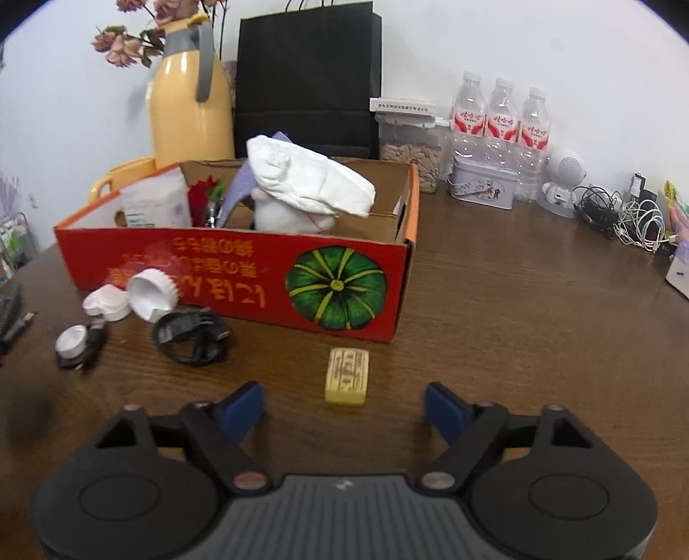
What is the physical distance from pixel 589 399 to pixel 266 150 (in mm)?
295

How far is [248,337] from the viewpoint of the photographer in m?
0.205

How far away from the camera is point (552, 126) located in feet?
1.460

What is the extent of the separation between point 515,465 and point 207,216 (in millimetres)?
318

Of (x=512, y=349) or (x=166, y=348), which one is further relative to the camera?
(x=512, y=349)

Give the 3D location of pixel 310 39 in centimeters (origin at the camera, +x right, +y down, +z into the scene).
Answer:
(-5.8, -44.9, 38.4)

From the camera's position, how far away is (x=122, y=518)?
0.037 metres

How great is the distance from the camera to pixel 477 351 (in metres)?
0.201

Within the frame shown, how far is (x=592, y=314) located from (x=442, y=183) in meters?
0.368

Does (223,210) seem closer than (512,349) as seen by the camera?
No

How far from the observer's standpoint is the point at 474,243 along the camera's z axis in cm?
33.8

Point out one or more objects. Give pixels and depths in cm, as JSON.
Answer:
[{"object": "tin", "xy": [482, 187], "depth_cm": 44.4}, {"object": "brown table", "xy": [516, 301], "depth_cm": 24.9}, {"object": "box", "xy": [241, 275], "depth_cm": 19.0}, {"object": "yellow block", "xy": [346, 374], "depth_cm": 16.8}]

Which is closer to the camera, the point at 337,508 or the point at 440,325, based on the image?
the point at 337,508

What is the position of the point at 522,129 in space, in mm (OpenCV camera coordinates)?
(313, -322, 436)

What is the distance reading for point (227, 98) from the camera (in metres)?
0.404

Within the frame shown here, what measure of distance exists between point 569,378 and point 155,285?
0.969 ft

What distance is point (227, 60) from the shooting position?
48.6cm

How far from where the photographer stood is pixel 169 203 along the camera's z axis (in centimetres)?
23.8
